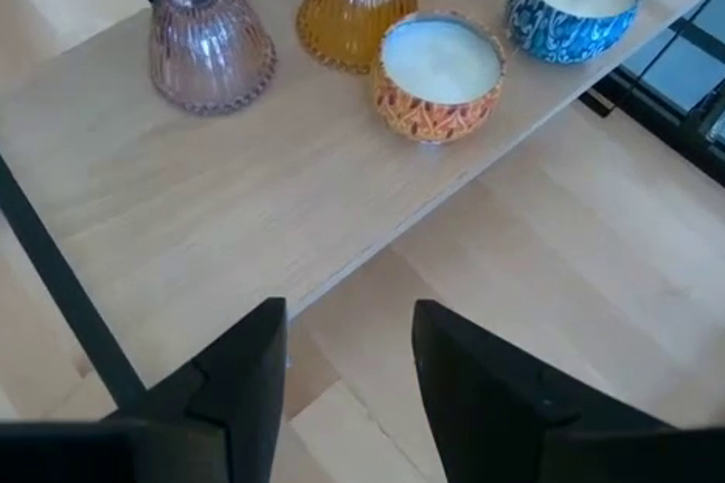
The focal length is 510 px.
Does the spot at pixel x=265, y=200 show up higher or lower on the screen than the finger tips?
Higher.
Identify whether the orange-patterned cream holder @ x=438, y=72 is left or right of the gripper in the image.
Right.
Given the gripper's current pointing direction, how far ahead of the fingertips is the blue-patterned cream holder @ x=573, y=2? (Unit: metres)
0.174 metres.
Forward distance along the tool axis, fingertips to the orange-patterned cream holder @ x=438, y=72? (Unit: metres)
0.147 metres.
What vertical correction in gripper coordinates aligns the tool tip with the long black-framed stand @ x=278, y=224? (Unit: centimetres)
2.1 centimetres down.
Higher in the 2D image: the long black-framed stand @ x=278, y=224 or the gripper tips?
The long black-framed stand @ x=278, y=224.
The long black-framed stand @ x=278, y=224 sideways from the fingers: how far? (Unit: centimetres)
2.5 centimetres left.
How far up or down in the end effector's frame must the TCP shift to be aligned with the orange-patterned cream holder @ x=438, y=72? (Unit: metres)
0.046 metres up.
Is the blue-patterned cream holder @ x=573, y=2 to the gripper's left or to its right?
Right.
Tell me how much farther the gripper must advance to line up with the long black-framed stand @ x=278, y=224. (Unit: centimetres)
12.7 centimetres.
